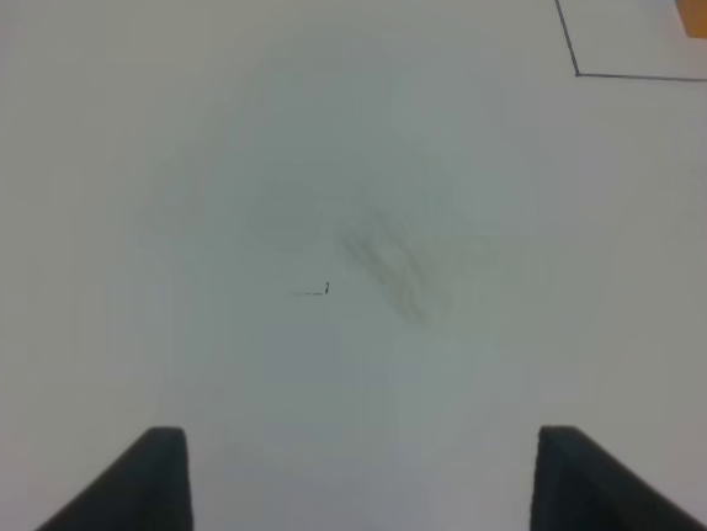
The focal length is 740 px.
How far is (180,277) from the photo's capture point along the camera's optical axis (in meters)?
0.385

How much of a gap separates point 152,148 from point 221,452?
0.185 metres

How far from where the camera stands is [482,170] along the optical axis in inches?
17.68

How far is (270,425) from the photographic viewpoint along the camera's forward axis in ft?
1.141

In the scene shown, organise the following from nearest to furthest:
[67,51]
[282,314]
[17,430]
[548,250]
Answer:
[17,430] < [282,314] < [548,250] < [67,51]

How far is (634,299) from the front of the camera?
411 mm

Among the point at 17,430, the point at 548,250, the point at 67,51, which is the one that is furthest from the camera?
the point at 67,51

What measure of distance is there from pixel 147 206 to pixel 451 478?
0.700 ft

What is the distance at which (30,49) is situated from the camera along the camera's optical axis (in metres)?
0.459

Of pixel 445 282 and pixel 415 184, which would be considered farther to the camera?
pixel 415 184

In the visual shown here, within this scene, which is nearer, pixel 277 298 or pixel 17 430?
pixel 17 430

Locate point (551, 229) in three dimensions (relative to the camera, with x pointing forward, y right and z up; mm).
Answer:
(431, 114, 21)

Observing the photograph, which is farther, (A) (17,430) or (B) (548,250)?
(B) (548,250)

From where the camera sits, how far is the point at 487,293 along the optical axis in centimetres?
40.2

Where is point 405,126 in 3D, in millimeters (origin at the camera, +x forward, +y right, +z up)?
(462, 32, 86)

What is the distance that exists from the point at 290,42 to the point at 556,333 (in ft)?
0.829

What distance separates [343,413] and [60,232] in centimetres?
17.6

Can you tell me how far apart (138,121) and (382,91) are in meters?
0.151

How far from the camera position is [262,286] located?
38.8cm

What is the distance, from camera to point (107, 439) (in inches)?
13.22

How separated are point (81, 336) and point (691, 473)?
29.9 cm

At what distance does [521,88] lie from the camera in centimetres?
49.3

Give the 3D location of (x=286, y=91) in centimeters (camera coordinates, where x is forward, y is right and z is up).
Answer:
(46.6, -4.2, 10.8)
